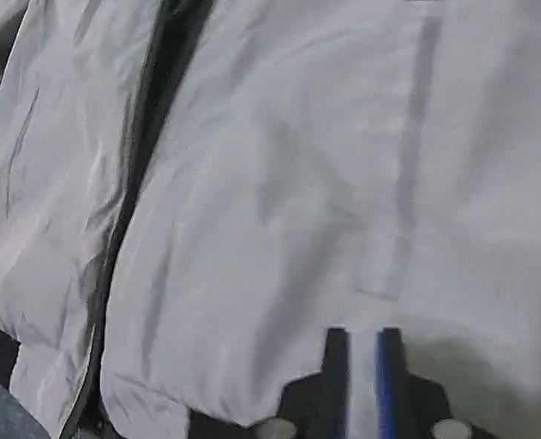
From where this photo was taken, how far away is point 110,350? Along the camera's viewing axis, point 110,350 is 23.8 centimetres out.
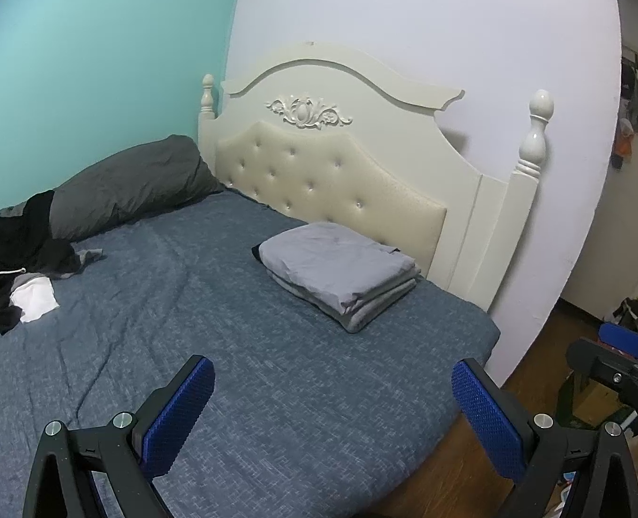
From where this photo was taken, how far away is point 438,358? Along the camera's viewing axis, point 438,358 is 51.3 centimetres out.
